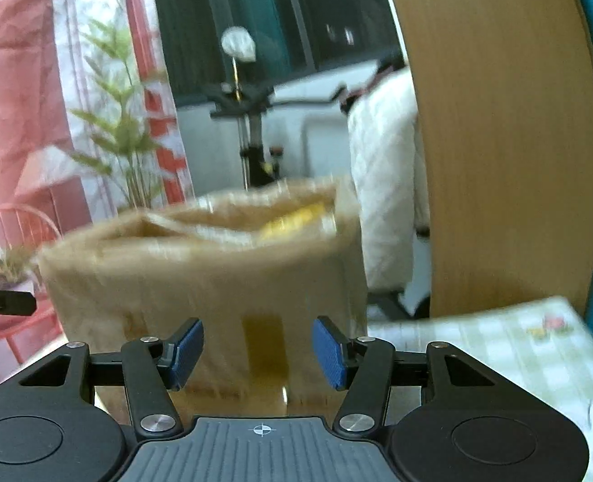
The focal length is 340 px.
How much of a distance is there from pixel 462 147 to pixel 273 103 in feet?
3.439

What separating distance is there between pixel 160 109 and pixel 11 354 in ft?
3.219

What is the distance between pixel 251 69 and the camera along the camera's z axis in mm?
1670

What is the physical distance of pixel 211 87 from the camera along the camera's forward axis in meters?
1.266

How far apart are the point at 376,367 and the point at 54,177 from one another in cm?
108.8

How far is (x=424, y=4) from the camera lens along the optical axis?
413 millimetres

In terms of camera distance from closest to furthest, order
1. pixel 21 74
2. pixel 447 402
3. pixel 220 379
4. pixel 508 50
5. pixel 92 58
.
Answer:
pixel 447 402, pixel 220 379, pixel 508 50, pixel 21 74, pixel 92 58

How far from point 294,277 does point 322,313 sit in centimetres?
3.0

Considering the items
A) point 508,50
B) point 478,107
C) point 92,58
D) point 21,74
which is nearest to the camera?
point 508,50

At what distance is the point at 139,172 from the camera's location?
1.040 metres

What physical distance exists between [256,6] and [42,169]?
4.717ft

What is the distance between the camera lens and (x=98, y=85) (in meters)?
0.885

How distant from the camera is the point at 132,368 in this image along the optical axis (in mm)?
74

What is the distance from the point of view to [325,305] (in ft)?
0.672

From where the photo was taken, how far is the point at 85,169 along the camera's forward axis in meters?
0.903

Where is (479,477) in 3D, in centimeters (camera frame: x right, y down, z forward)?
(3.1, 3.8, 3.9)

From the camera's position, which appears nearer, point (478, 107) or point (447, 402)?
point (447, 402)

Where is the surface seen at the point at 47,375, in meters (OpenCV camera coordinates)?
(-0.061, 0.034, 0.063)

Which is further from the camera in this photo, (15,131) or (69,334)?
(15,131)

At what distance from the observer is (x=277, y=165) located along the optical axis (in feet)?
4.209

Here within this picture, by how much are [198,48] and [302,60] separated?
2.020 ft

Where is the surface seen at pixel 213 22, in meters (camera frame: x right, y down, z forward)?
(-0.450, -1.267, 1.622)

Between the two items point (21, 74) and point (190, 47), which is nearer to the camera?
point (21, 74)
